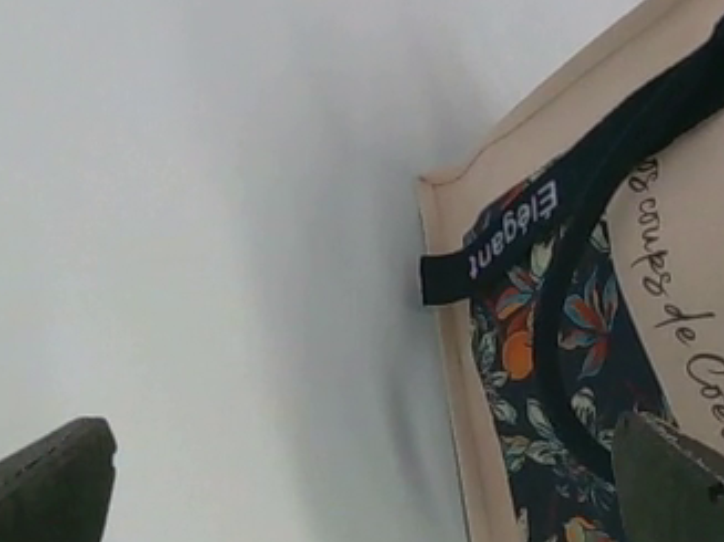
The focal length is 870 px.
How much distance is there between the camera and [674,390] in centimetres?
37.0

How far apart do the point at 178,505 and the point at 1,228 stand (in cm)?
16.0

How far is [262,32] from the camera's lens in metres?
0.578

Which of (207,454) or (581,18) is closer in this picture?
(207,454)

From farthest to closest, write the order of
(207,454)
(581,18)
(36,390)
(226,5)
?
(581,18)
(226,5)
(207,454)
(36,390)

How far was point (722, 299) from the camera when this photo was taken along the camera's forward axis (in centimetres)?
35.1

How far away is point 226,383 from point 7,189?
0.146 meters

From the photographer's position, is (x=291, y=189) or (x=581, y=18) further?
(x=581, y=18)

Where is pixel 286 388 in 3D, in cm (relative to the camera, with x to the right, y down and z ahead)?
(-4.1, 6.4, 46.7)

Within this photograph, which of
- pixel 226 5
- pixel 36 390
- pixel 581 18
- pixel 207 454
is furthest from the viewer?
pixel 581 18

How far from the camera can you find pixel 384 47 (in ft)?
2.089

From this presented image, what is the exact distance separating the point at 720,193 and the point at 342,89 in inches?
11.67

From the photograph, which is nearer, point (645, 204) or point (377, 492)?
point (645, 204)

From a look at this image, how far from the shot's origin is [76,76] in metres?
0.487

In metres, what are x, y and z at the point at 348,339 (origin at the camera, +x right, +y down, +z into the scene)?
(-0.008, 0.040, 0.503)

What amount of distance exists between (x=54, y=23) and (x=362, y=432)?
0.287 meters

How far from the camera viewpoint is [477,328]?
0.511 metres

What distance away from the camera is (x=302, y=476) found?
0.448 m

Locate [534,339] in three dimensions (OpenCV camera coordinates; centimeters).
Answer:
(8.1, 3.2, 40.2)

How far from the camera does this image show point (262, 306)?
0.483 metres

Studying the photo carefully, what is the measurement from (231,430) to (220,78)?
0.738 feet

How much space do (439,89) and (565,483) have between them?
0.326m

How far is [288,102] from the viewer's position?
56.2cm
